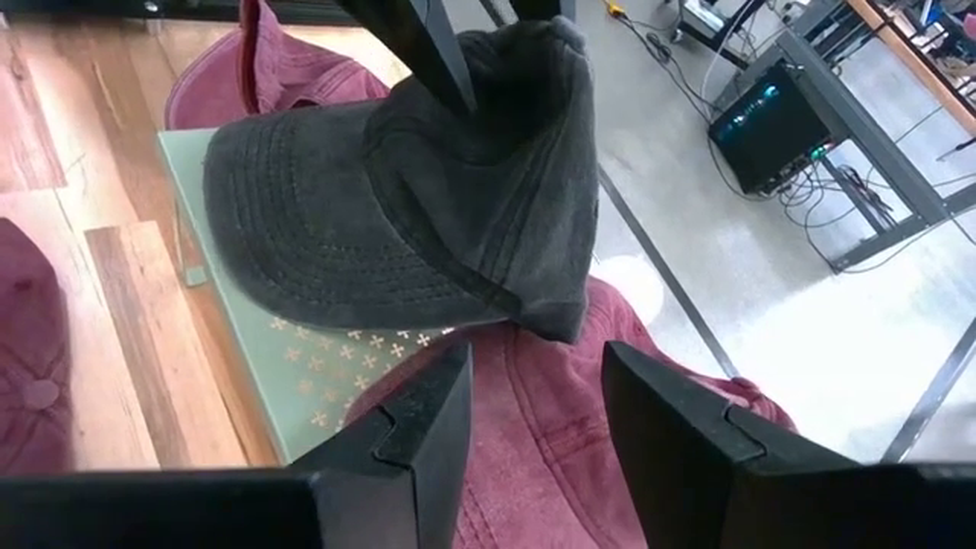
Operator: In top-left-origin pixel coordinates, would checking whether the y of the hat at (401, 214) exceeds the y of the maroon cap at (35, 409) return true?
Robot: No.
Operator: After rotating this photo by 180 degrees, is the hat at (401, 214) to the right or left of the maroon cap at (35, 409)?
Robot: Left.
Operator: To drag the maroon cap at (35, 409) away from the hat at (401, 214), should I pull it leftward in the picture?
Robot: Yes.
